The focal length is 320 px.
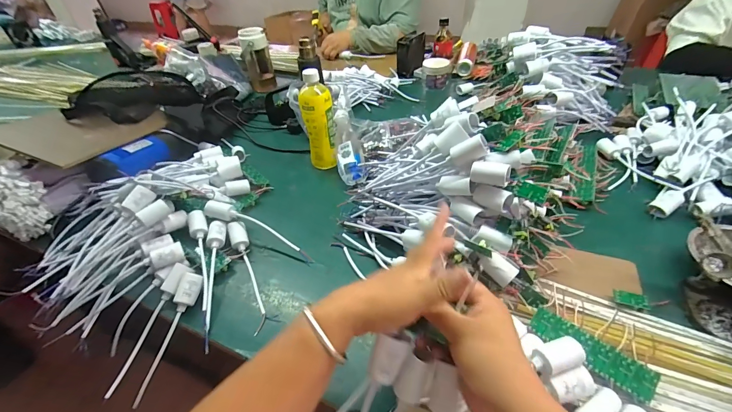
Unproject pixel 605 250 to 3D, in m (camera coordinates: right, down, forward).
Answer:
(0.384, 0.071, 0.516)

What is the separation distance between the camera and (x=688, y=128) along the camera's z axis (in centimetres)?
60.1

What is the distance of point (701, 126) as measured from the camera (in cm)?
60.3

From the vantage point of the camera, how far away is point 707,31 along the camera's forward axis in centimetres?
90.1

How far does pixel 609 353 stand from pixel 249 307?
1.492 feet

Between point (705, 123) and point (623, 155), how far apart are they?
0.434 ft

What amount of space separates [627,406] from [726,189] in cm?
47.8

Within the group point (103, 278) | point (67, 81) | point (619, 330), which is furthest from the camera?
point (67, 81)

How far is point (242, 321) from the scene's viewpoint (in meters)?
0.46

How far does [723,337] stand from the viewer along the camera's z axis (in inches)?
15.33

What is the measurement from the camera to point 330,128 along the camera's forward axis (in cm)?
68.0

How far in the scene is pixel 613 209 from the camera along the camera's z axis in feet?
1.87

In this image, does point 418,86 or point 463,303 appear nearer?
point 463,303

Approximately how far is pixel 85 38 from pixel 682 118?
288.0 cm

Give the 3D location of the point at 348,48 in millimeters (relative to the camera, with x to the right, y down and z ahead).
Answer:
(-68, -616, 1257)

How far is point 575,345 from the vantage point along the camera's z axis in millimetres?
340

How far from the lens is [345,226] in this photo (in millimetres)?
586

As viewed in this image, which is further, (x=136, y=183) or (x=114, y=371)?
(x=114, y=371)

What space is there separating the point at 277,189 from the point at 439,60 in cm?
67.5

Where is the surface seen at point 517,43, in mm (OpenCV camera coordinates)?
(331, -354, 703)

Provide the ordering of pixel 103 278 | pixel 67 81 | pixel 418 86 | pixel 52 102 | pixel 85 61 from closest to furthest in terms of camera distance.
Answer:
pixel 103 278
pixel 418 86
pixel 52 102
pixel 67 81
pixel 85 61

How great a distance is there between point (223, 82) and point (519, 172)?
90.9 centimetres

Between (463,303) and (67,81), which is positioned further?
(67,81)
